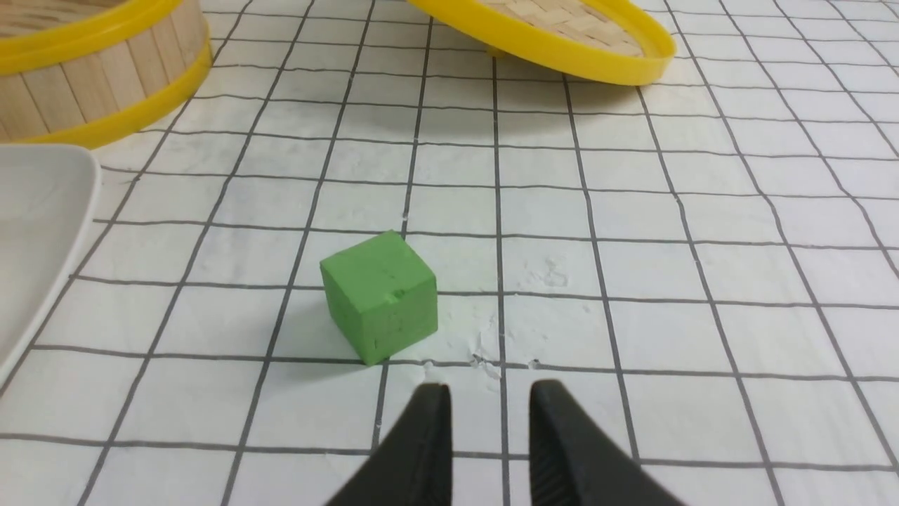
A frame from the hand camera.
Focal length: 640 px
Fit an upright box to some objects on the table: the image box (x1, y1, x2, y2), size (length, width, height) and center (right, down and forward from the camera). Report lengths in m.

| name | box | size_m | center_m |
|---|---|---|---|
| green cube | [320, 231, 438, 365] | [0.036, 0.034, 0.036] | [-0.029, 0.021, 0.262] |

